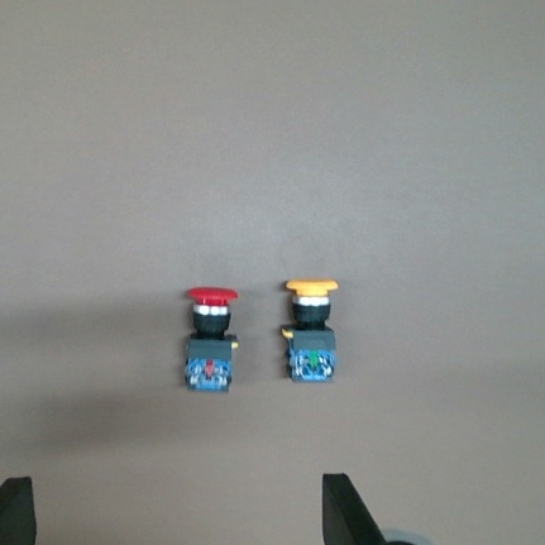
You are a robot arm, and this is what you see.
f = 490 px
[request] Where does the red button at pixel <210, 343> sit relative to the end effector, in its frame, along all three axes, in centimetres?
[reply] right 1.3 cm, then up 0.8 cm, then forward 20.3 cm
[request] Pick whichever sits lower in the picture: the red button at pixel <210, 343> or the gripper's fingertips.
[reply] the gripper's fingertips
